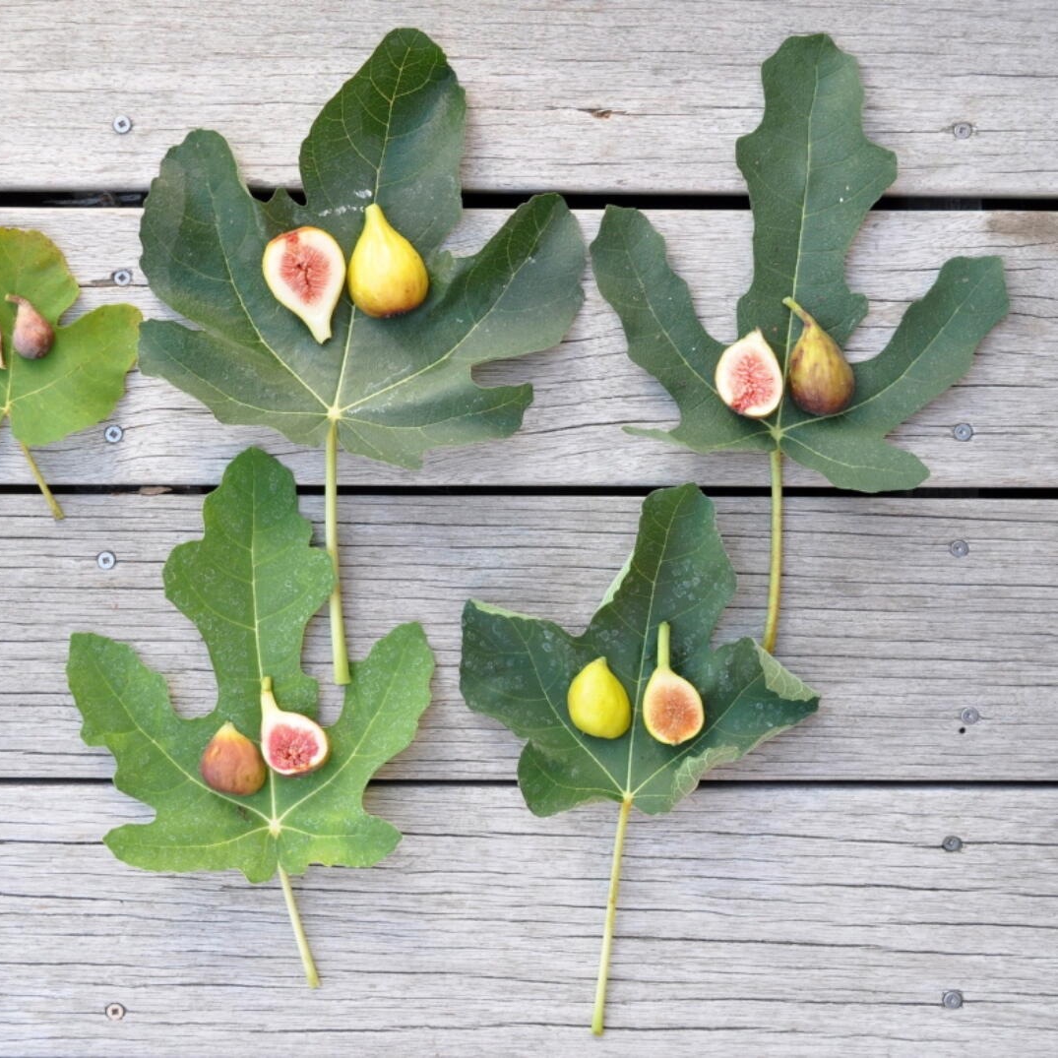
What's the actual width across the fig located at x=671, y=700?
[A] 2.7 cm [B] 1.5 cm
[A] 2.7 cm

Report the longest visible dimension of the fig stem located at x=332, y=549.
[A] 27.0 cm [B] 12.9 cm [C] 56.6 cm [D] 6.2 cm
[B] 12.9 cm

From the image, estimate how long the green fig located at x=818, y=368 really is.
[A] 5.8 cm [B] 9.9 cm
[A] 5.8 cm

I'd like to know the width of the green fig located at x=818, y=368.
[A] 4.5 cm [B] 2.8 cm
[B] 2.8 cm

